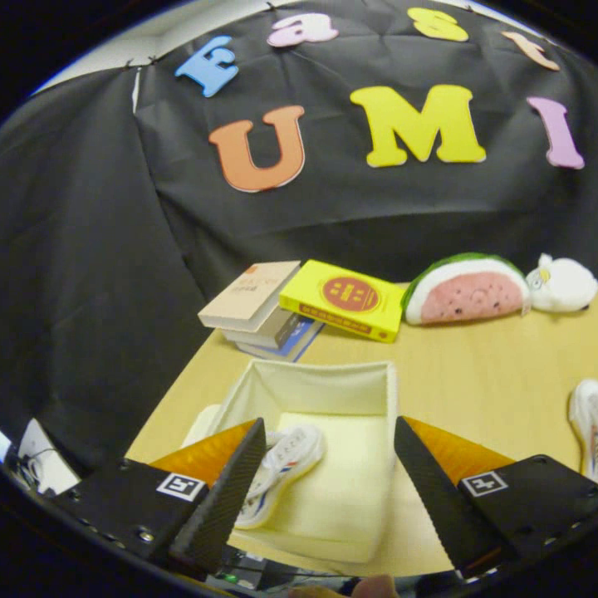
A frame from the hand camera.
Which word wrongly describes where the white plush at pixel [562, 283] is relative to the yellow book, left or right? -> Left
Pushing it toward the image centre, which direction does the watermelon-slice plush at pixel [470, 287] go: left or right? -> Left
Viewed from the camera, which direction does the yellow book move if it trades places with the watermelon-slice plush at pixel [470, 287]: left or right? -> Right
